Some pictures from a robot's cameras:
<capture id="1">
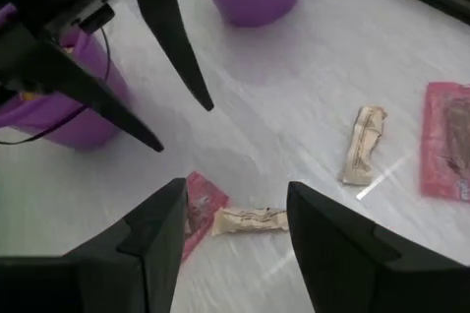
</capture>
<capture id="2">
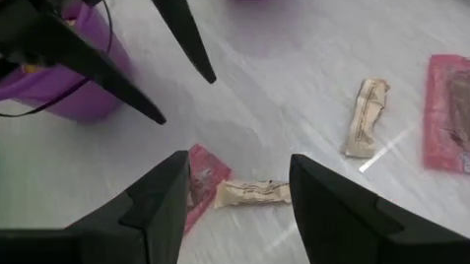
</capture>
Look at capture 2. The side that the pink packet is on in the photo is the right.
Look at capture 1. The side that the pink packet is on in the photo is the right.
